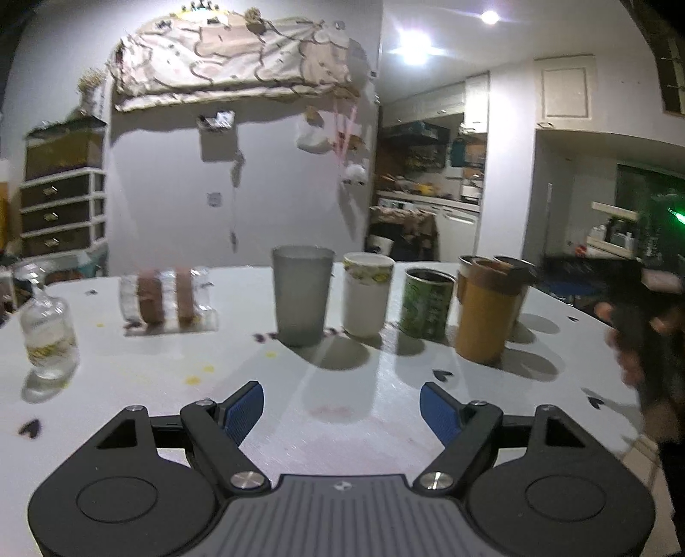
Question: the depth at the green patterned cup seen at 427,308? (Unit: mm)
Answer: 412 mm

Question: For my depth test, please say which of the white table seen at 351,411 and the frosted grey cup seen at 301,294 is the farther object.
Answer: The frosted grey cup

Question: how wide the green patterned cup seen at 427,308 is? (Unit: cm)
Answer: 6.6 cm

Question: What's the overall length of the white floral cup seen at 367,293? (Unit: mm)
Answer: 111 mm

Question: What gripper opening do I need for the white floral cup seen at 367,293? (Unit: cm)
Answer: 5.8 cm

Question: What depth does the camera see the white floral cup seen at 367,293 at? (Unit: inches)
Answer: 15.2 in

